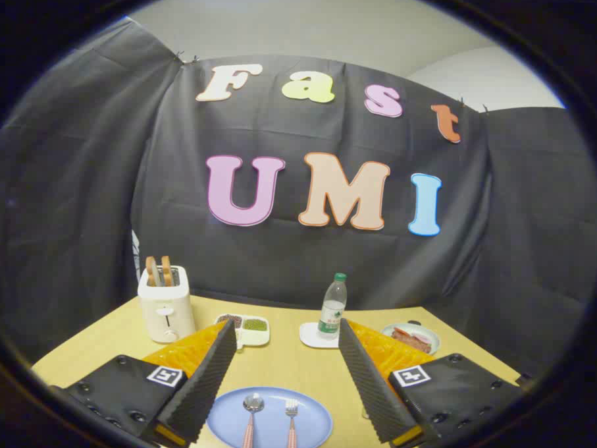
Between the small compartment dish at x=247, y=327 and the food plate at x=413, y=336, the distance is 47.1 cm.
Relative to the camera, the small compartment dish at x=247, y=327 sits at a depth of 50.6 cm.
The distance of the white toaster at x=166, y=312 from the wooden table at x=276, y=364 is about 27.7 cm.
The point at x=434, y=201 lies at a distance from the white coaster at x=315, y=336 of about 76.2 cm.
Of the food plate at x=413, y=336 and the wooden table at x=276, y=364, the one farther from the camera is the food plate.
